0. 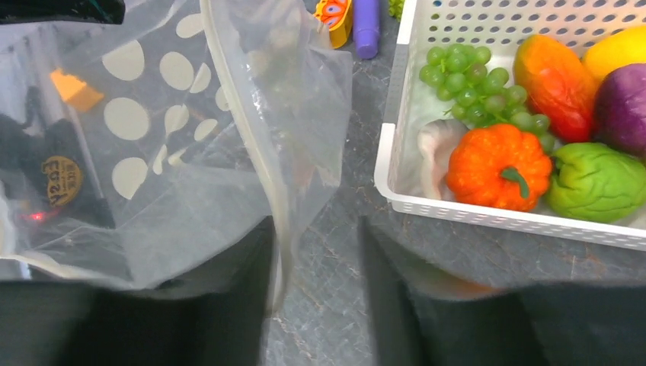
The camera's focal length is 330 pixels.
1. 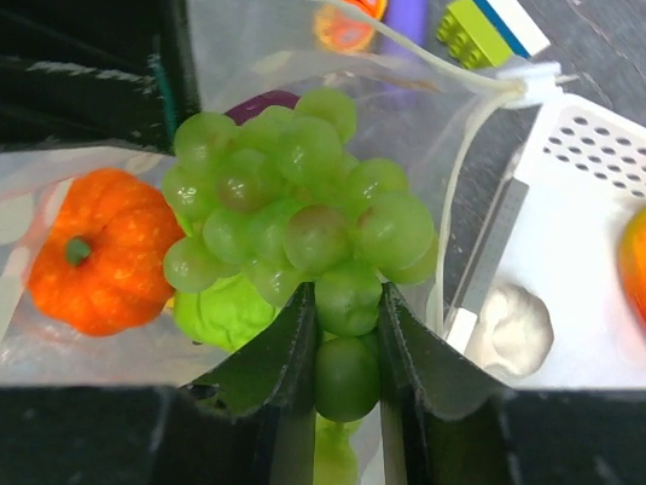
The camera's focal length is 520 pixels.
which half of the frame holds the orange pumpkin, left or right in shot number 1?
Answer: Left
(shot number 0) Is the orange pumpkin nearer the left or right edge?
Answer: Right
